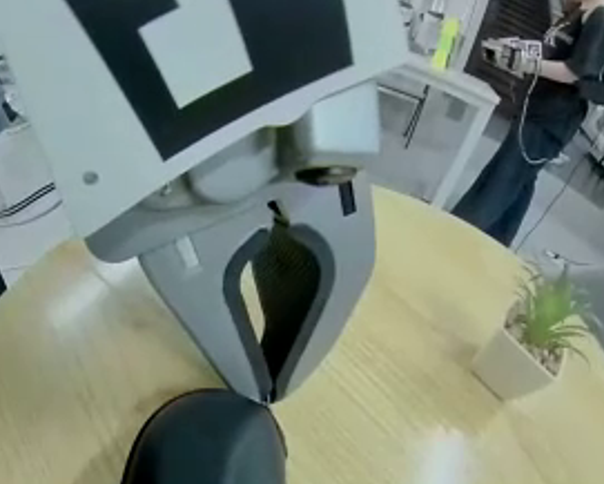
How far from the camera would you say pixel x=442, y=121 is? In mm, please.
about 3495mm
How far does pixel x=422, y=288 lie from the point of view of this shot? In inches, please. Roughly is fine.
about 12in
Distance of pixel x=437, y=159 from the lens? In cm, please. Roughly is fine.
about 307cm
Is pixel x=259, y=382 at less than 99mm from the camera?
no
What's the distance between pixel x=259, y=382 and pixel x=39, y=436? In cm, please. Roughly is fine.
about 13cm
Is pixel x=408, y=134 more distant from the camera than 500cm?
no
